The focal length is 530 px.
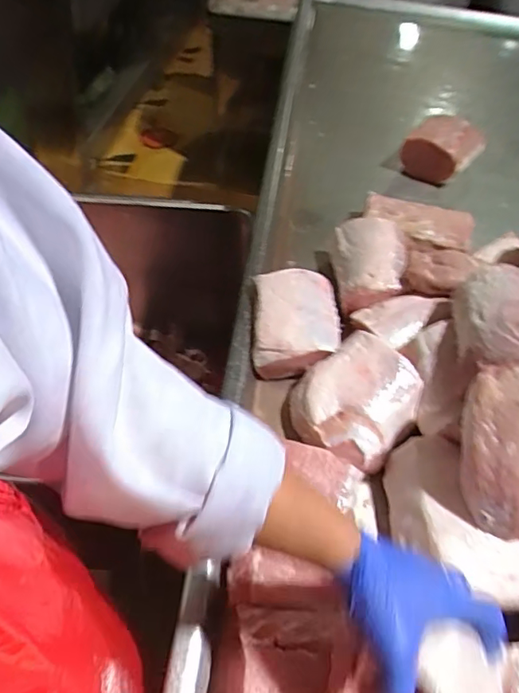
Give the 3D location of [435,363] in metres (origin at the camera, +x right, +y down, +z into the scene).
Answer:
(0.227, 0.022, 0.681)

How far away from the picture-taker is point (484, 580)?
0.521 m

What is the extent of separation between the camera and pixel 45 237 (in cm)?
28.6

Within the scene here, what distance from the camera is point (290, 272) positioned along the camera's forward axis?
31.22 inches

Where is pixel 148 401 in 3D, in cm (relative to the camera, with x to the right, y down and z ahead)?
(-7.3, 3.6, 34.8)

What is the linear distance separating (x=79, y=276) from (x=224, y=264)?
1137mm

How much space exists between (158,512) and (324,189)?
1.246 meters

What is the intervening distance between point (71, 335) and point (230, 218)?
3.327 ft

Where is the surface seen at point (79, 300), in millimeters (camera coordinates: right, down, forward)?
(-101, -26, 297)

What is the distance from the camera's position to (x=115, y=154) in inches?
100.66

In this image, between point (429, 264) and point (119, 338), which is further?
point (429, 264)

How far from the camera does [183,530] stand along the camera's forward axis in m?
0.356

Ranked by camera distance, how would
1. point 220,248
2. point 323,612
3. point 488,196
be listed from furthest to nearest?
point 220,248 > point 488,196 > point 323,612

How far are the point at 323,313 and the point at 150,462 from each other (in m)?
0.462

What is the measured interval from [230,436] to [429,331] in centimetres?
39.9

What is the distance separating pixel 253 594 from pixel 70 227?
39.2 cm

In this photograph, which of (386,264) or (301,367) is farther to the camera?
(386,264)

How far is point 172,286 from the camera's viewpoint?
1.491 metres

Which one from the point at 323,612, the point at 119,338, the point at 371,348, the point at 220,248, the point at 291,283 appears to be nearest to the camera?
the point at 119,338

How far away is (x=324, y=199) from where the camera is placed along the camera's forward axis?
146.6 cm

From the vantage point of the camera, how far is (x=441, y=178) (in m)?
1.154

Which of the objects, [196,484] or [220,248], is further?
[220,248]

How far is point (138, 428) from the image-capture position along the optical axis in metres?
0.338
